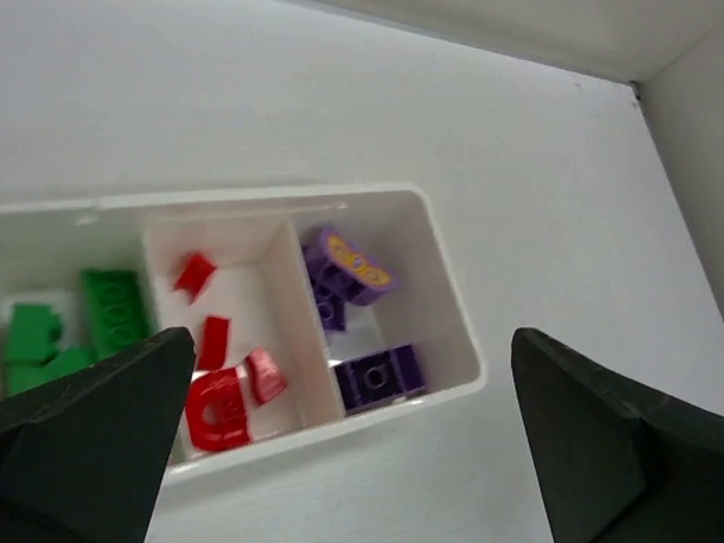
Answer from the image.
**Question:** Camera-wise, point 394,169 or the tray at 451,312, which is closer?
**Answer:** the tray at 451,312

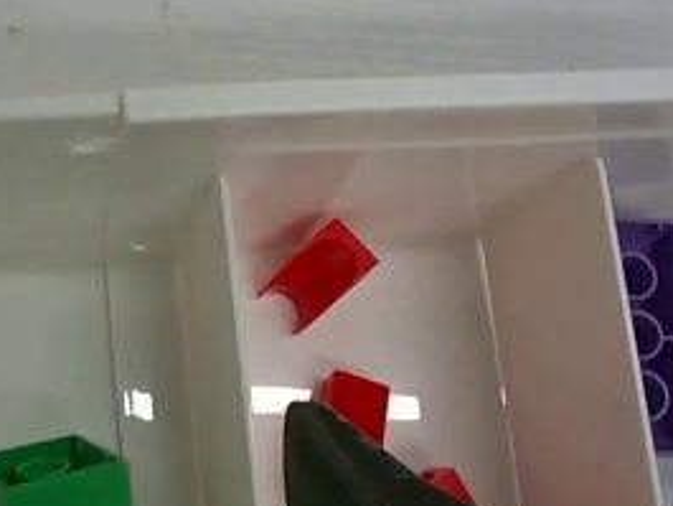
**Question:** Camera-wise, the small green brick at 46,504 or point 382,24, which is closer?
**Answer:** the small green brick at 46,504

